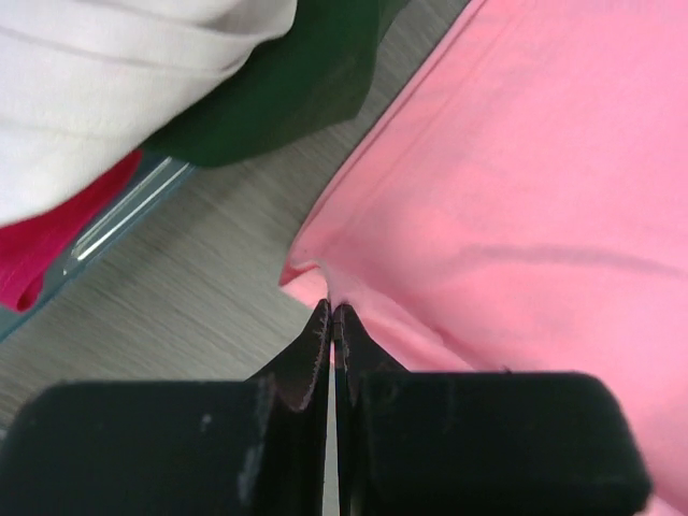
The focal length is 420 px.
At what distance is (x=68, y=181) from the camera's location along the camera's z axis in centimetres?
13.7

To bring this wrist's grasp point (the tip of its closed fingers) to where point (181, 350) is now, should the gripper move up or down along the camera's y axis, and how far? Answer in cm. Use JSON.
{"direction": "down", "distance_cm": 3.9}

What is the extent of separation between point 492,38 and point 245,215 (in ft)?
0.55

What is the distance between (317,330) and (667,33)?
268mm

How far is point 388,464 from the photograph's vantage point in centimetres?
3.2

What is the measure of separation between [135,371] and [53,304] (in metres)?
0.06

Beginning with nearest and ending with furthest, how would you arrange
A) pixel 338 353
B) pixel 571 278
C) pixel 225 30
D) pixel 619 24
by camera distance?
pixel 338 353
pixel 225 30
pixel 619 24
pixel 571 278

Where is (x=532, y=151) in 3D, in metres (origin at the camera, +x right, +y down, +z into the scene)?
(0.111, -0.065, 0.248)

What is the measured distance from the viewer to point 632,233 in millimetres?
273

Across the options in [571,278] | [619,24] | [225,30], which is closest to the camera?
[225,30]

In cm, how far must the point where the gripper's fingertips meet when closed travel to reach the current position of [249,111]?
7.8

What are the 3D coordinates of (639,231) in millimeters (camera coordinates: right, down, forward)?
(192, -19, 273)

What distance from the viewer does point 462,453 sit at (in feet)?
0.10

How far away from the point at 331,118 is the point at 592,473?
7.24 inches

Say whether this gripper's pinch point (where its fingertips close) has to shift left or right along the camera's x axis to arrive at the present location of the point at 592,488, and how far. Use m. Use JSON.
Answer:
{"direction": "right", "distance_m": 0.021}

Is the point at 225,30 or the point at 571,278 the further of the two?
the point at 571,278

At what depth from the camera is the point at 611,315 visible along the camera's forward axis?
291 mm

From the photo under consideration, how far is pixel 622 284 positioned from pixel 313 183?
0.721ft

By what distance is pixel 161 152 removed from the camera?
149 millimetres

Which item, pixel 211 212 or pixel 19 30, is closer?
pixel 19 30

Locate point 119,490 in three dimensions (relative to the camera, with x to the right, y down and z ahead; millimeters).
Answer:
(-15, 16, 28)

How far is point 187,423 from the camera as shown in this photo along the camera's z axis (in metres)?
0.03

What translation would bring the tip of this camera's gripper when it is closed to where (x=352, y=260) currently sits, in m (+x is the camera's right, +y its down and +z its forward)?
(0.008, -0.018, 0.108)

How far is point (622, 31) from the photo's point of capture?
9.14 inches

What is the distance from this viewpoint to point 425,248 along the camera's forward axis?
10.25 inches

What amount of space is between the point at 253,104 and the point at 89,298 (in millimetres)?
173

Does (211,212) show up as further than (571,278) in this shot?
No
